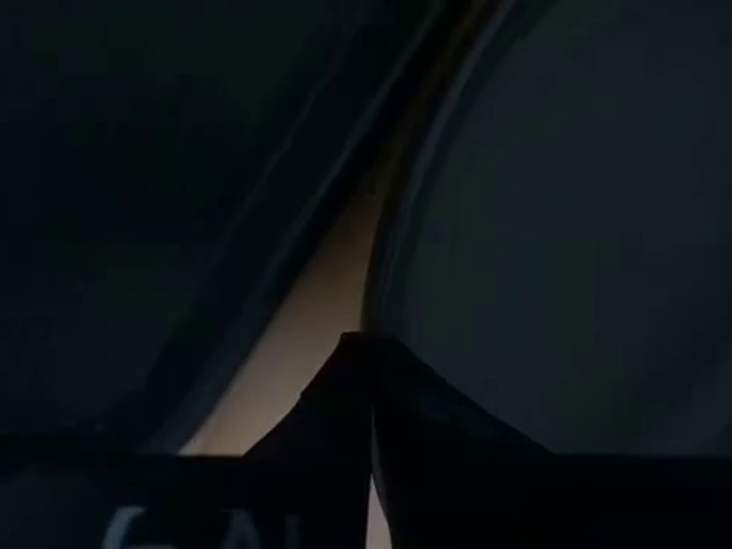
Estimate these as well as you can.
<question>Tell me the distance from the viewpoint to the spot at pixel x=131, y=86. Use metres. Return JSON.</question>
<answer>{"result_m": 0.130}</answer>
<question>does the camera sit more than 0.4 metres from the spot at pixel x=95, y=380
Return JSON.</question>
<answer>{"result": false}</answer>
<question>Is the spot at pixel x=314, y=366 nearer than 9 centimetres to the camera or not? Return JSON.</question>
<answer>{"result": false}</answer>
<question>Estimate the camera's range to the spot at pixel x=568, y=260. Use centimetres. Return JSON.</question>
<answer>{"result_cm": 15.9}</answer>
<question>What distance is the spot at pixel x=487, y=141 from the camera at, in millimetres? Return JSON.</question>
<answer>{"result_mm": 138}</answer>
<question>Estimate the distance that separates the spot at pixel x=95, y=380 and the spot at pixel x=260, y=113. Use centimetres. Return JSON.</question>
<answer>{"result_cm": 9.7}</answer>
